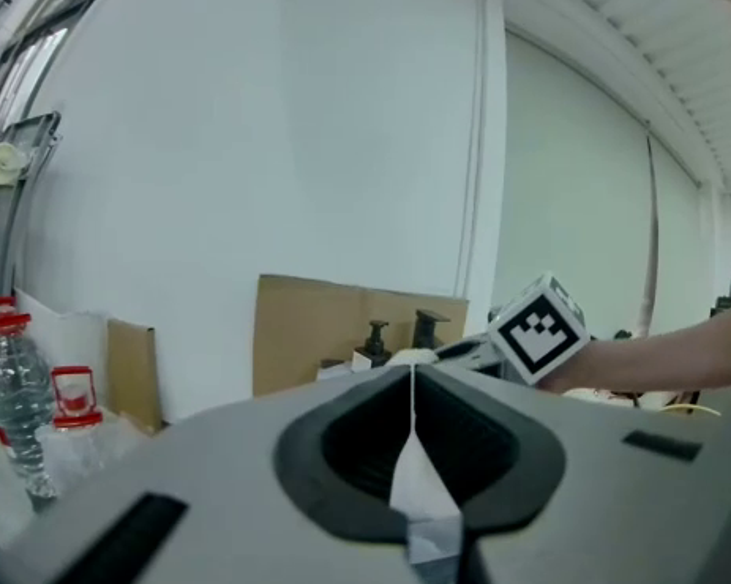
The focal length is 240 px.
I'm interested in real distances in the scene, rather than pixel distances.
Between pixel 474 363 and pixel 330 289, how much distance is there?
487mm

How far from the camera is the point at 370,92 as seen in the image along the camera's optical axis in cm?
59.1

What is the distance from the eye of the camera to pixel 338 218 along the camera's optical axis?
0.65m

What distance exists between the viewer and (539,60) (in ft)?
2.37

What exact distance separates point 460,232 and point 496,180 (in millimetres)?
221

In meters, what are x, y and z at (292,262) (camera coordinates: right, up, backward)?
(-0.201, 0.077, -0.654)

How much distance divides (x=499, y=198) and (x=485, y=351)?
25.08 inches

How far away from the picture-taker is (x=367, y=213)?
65.1cm

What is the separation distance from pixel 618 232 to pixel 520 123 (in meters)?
0.98

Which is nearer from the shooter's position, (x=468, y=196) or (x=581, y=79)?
(x=468, y=196)

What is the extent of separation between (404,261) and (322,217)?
266mm

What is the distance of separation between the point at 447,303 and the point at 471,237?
221mm

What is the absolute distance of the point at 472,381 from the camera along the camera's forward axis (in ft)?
0.30

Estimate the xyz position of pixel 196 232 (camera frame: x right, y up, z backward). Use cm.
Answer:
(-49.4, 15.1, -62.1)

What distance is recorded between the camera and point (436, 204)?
0.66 m

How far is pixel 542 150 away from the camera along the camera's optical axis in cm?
81.3

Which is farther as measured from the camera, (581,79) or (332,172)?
(581,79)

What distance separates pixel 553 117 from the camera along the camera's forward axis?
2.581ft

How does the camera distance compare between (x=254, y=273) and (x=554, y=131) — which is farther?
(x=554, y=131)

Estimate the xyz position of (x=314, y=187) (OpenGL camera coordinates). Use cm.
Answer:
(-15.0, 29.0, -62.9)

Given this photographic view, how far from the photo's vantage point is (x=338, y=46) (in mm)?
553
